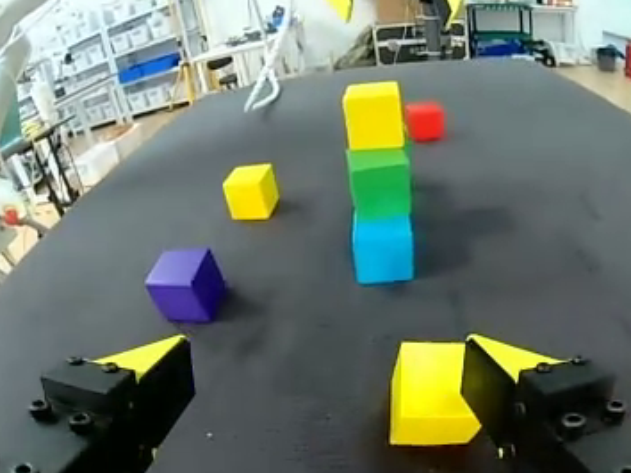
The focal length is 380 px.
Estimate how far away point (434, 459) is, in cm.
11.2
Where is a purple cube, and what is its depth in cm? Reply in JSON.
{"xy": [184, 281], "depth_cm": 17.4}
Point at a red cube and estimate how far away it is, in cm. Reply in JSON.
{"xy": [423, 115], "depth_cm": 34.2}
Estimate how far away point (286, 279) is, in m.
0.212
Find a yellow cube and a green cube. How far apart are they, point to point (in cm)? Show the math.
Yellow cube: at (248, 188), depth ≈ 26.1 cm
Green cube: at (378, 170), depth ≈ 18.4 cm
Gap in the image plane ≈ 8.3 cm
Depth gap = 26.1 − 18.4 = 7.7 cm
Distance = √(gap in the image plane² + depth gap²) = √(8.3² + 7.7²) = 11.3 cm
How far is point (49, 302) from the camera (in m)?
0.214
